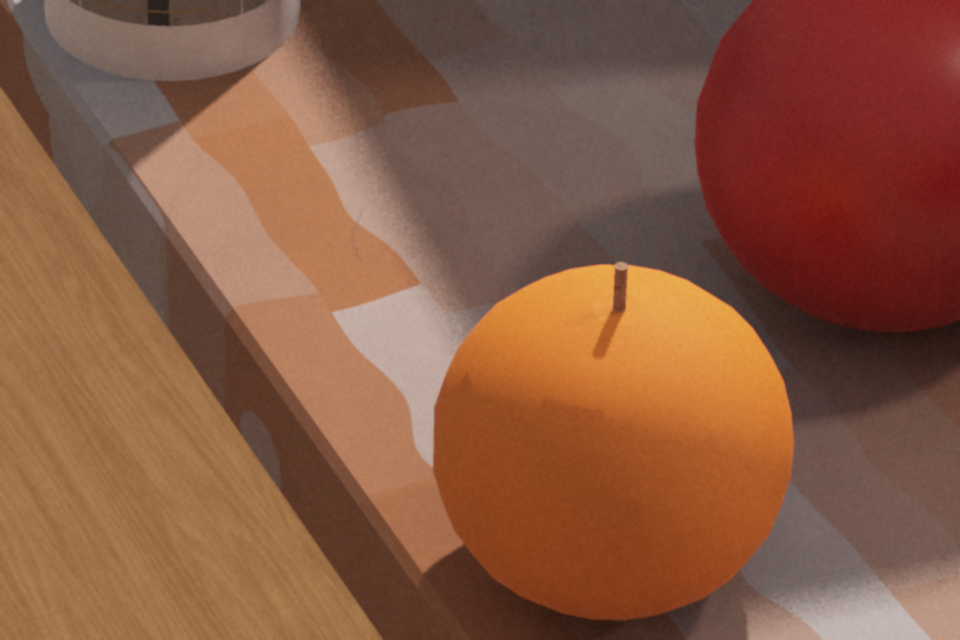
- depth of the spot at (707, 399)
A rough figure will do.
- roughly 841 mm
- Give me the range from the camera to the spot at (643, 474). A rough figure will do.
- roughly 835 mm
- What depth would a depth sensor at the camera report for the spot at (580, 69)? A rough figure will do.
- roughly 1031 mm
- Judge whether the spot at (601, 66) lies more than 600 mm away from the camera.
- yes
